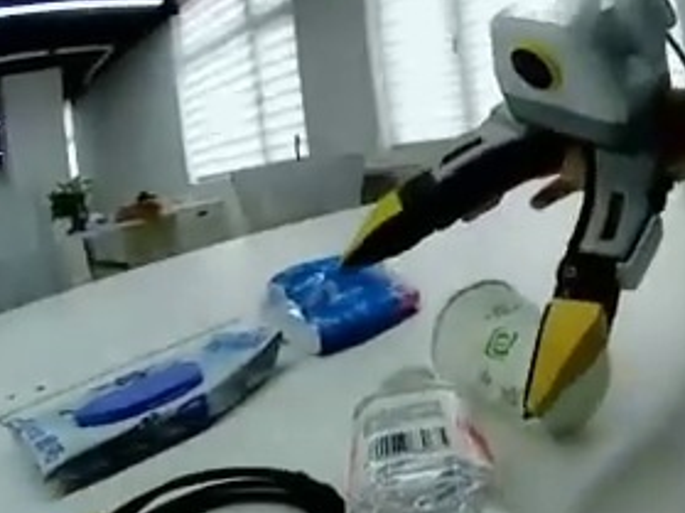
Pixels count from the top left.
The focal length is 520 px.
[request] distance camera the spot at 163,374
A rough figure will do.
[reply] The camera is separated from the spot at 163,374 by 38 centimetres.
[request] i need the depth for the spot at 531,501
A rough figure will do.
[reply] Measured from the camera, the spot at 531,501 is 20 centimetres away.
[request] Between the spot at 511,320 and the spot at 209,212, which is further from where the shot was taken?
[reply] As for the spot at 209,212 and the spot at 511,320, the farther away is the spot at 209,212.
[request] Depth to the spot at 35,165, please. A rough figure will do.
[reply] The spot at 35,165 appears at a camera distance of 483 centimetres.
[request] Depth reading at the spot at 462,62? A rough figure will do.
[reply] In this image, the depth of the spot at 462,62 is roughly 248 centimetres.
